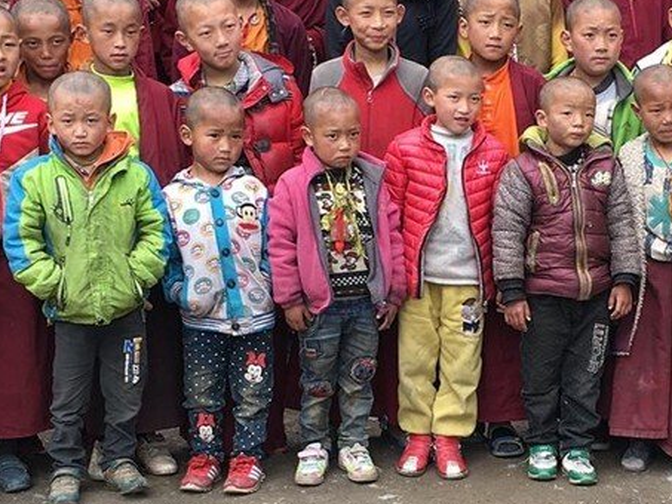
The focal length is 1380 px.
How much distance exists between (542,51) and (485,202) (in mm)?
1033

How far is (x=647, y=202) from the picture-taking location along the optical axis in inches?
156

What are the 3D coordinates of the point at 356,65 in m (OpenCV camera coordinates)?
(0.07, -0.57, 4.24)

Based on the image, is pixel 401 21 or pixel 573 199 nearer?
pixel 573 199

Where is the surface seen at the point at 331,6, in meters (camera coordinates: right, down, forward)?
(-0.01, -0.82, 4.59)

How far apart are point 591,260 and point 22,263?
1.57 metres

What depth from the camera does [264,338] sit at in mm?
4052

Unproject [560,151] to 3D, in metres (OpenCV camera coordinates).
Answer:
(0.65, -0.29, 3.95)

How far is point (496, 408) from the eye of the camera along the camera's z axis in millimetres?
4247

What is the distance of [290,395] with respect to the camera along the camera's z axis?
4298 mm

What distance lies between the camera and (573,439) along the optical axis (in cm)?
412

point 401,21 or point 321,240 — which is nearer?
point 321,240

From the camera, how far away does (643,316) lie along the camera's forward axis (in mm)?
4029

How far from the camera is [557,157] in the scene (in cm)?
395

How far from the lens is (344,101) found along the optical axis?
389cm

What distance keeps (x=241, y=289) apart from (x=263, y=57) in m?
0.83

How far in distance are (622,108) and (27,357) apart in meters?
1.91

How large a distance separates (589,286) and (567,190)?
0.28 meters

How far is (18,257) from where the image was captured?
3843 millimetres

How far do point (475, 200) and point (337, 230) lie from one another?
1.35ft
